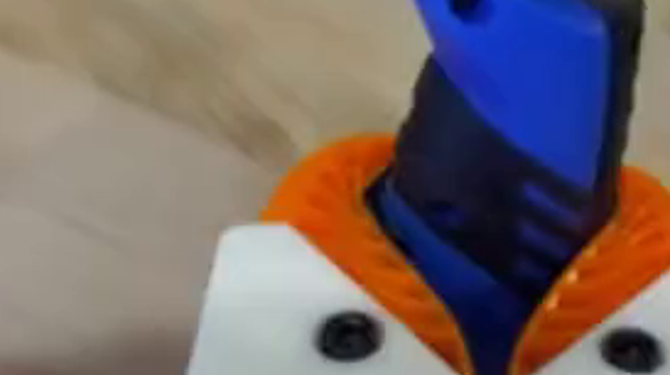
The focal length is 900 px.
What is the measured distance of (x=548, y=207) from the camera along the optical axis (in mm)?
140

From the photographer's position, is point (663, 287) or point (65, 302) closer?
point (663, 287)

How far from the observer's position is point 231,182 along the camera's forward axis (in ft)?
1.100

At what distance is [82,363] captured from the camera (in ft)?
1.019

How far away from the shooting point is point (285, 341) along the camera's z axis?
12.0 centimetres

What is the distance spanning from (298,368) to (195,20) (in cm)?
24.9

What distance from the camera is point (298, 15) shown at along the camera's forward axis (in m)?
0.357

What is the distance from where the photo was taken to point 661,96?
391 mm

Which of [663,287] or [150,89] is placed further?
[150,89]

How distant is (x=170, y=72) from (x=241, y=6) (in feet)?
0.127

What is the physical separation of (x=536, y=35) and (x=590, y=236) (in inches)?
1.35

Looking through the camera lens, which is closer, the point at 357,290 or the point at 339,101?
the point at 357,290

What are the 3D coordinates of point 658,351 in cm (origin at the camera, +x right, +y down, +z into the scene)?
(4.3, 2.2, 11.6)

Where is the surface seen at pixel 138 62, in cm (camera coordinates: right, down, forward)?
(-7.0, -4.6, 33.7)

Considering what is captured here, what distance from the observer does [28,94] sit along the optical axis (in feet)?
1.066

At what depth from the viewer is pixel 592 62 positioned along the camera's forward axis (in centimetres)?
12.8

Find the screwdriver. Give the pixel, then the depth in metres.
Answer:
[514, 136], 0.137 metres

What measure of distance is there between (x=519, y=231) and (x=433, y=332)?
0.028m
